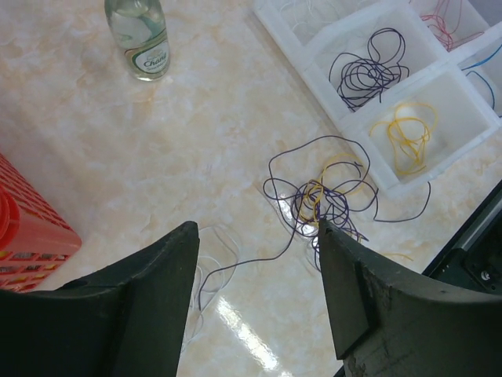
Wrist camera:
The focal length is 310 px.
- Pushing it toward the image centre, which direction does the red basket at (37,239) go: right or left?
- right
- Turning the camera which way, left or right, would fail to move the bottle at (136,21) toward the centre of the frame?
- right
